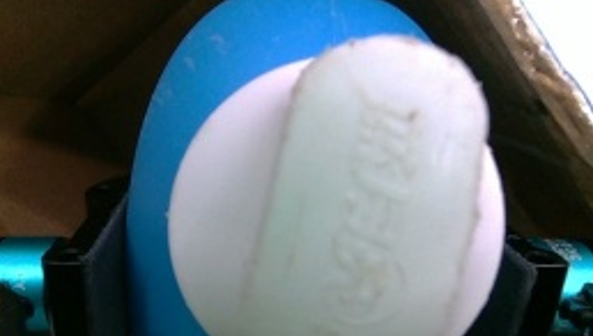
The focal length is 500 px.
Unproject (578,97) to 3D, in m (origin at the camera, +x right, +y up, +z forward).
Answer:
(0.042, 0.010, 0.081)

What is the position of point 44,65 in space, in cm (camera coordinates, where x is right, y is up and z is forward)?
(-8.4, 3.4, 15.9)

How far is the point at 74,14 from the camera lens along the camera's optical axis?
14.4 centimetres

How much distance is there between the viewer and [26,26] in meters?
0.125

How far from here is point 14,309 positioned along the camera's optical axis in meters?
0.062

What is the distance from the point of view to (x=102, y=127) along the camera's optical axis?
0.750 feet

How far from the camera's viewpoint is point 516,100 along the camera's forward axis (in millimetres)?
91

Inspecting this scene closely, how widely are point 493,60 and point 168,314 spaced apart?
0.224ft

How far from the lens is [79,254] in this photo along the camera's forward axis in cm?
7.2

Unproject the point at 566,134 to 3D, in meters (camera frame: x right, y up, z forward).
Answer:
(0.042, 0.005, 0.084)

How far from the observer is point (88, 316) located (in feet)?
0.231

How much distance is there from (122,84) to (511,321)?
19.7 centimetres

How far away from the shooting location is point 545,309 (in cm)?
8.1

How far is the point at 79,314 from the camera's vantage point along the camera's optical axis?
0.230ft
